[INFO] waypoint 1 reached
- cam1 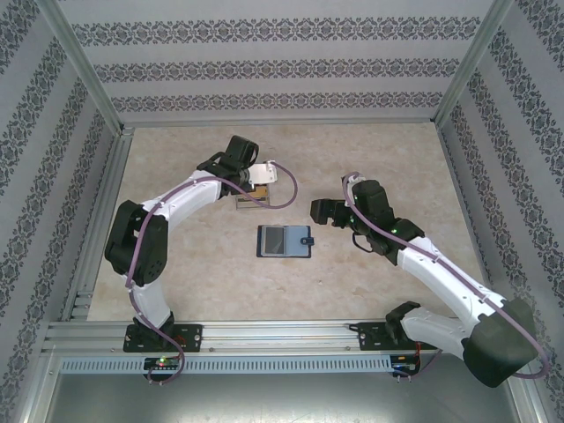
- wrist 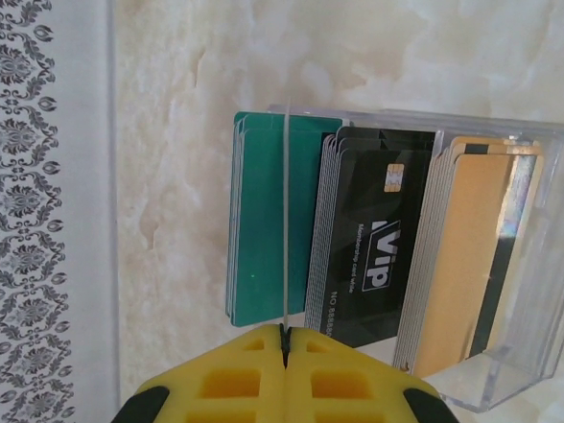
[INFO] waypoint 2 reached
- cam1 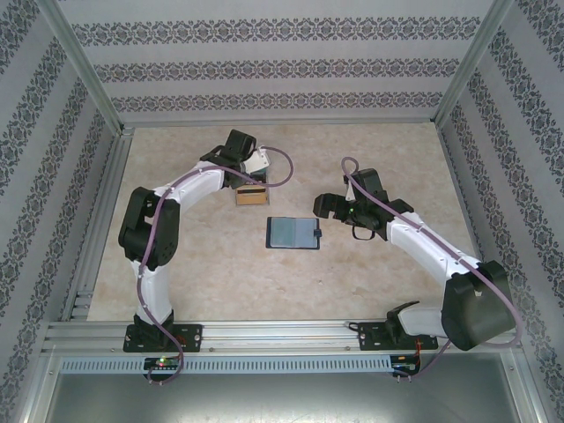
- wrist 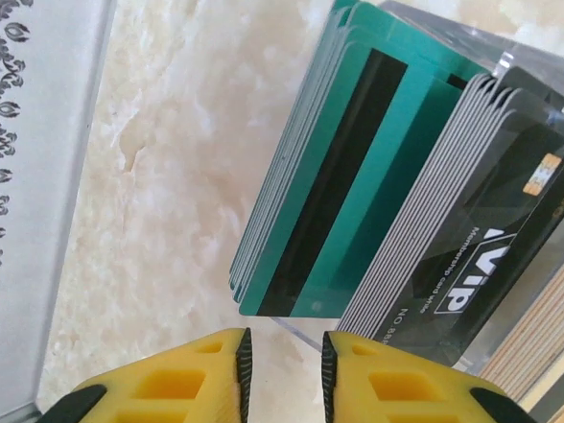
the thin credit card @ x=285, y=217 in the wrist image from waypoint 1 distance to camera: 0.154 m
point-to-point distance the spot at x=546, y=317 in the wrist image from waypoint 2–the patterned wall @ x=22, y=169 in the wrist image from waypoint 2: 0.379 m
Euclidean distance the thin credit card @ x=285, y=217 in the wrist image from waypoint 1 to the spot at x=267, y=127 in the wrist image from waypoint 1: 0.037 m
